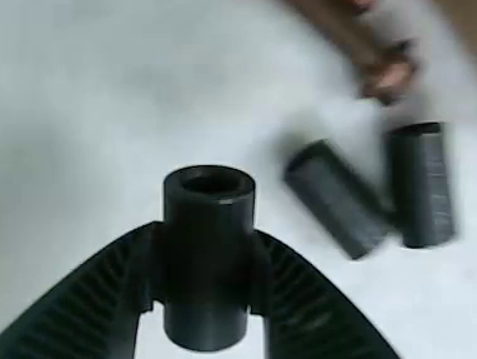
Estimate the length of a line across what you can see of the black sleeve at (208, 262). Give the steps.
True size: about 4.2 cm
Edges: (208, 165), (208, 352)
Apparent size = 352 - 165 = 187 px
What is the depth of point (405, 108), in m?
0.17
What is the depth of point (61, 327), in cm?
9.5
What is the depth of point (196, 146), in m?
0.17
